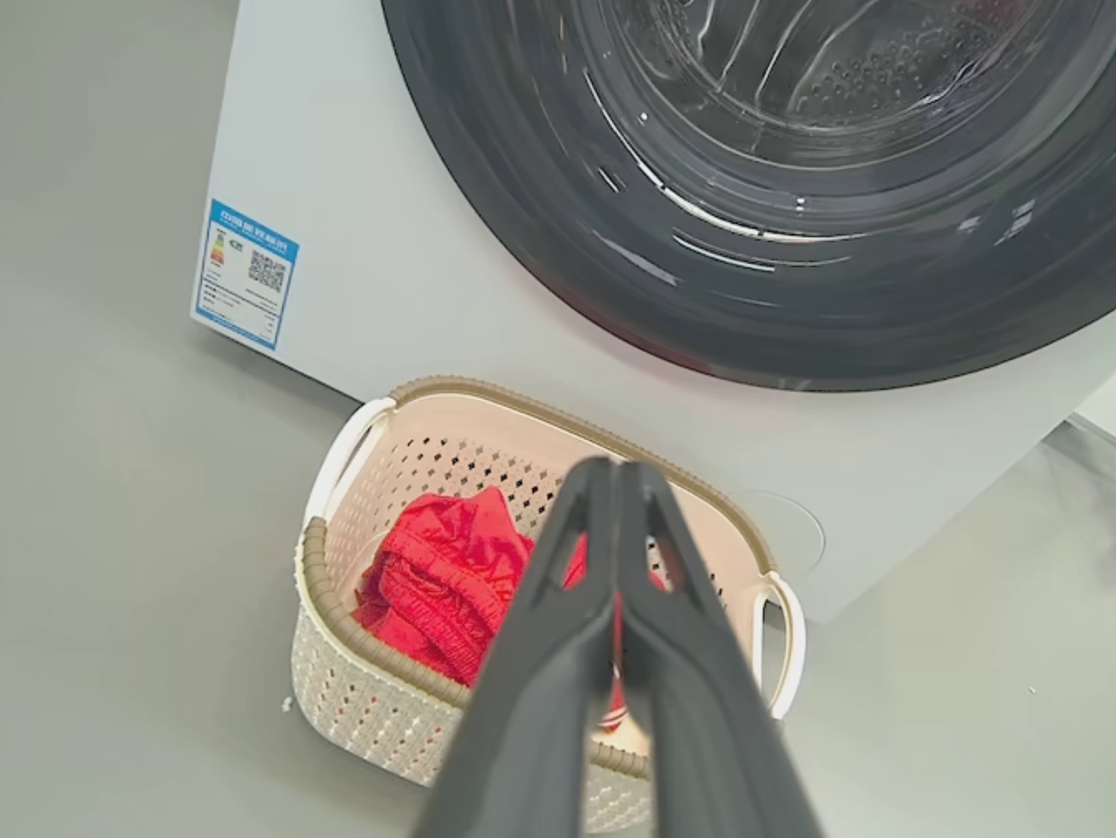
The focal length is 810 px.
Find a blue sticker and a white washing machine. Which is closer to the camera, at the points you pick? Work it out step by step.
Blue sticker: at (249, 254), depth ≈ 55.8 cm
White washing machine: at (795, 85), depth ≈ 48.0 cm
Compare the depths: 48.0 < 55.8
Closer to the camera: white washing machine
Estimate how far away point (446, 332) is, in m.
0.566
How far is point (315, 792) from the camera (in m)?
0.473
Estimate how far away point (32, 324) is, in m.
0.560
